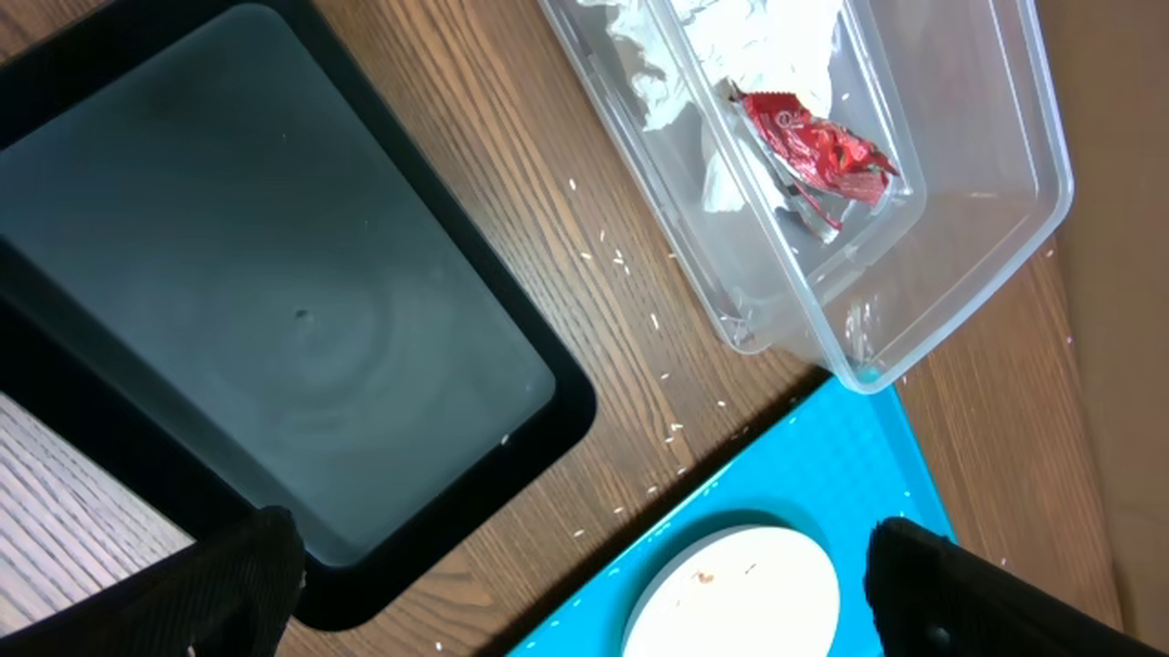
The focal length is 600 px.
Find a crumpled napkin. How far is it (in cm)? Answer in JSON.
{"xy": [731, 46], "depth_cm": 32.6}
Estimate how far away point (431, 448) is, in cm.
33.2
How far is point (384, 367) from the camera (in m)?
0.314
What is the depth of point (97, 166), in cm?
25.4
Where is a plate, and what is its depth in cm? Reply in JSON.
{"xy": [731, 594], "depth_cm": 43.3}
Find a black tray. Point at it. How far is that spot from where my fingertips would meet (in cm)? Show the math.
Where the fingertips would meet: at (580, 539), depth ≈ 9.5 cm
Black tray: at (238, 311), depth ≈ 28.4 cm
Ahead = object depth - fingertip depth = 28.4 - 9.5 = 18.9 cm
Right of the fingertips ≈ -16.6 cm
Down from the fingertips ≈ -4.3 cm
Distance = sqrt(ahead^2 + right^2 + down^2) = sqrt(18.9^2 + (-16.6)^2 + (-4.3)^2) = 25.5 cm
